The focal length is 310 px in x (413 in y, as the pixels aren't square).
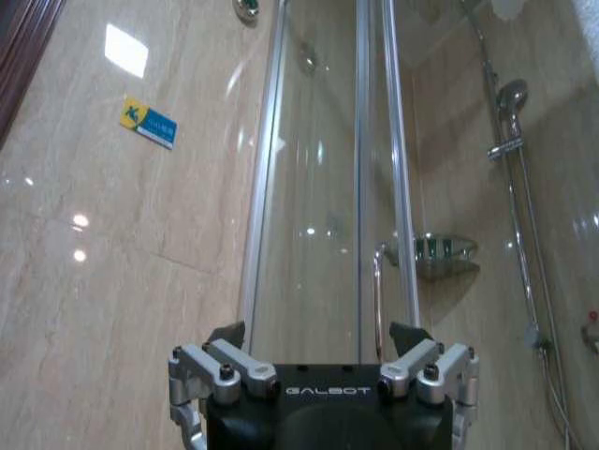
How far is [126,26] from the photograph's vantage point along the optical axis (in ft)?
2.50

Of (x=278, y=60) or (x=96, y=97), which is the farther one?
(x=278, y=60)

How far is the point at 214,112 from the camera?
2.834ft

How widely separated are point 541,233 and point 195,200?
43.29 inches

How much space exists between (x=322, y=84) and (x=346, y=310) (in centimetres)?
46.6

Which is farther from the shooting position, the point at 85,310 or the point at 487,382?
the point at 487,382

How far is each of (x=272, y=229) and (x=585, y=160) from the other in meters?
1.00

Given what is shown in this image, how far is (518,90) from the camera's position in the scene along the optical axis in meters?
1.15

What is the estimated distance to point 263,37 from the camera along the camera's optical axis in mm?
1052

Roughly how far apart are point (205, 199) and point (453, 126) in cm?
115.5

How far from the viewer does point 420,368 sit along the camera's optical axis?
13.7 centimetres

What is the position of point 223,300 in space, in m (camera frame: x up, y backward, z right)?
(-0.132, -0.752, -0.196)

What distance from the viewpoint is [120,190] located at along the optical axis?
26.34 inches

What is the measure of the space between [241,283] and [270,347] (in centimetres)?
17.2

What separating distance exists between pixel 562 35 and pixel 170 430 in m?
1.55

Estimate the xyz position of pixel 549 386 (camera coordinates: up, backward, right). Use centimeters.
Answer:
(-35.1, -90.0, 73.6)

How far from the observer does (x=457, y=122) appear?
4.506 feet

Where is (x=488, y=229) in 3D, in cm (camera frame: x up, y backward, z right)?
(0.0, -115.6, 70.8)

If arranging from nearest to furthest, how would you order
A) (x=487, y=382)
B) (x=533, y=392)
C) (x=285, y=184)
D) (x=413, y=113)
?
(x=285, y=184) < (x=533, y=392) < (x=487, y=382) < (x=413, y=113)

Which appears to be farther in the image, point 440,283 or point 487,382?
point 440,283

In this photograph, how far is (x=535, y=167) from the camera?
1071mm

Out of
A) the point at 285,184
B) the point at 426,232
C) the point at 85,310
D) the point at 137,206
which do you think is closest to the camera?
the point at 85,310

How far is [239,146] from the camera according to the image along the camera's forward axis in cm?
88.8
